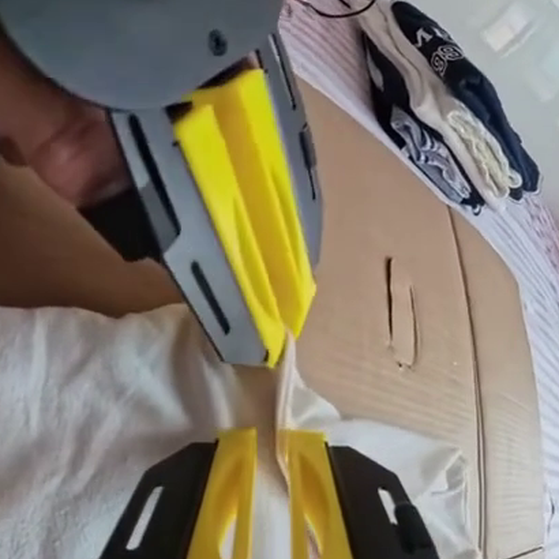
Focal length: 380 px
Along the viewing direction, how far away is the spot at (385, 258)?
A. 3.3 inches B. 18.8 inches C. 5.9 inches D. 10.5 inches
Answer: B
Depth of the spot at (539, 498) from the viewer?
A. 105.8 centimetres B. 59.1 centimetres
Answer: B
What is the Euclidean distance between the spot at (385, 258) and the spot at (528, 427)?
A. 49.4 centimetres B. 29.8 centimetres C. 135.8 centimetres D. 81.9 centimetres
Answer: A
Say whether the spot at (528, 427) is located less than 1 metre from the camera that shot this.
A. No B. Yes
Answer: B
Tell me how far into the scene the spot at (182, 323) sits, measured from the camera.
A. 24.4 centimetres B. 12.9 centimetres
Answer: A
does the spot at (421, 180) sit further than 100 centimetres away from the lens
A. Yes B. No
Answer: B
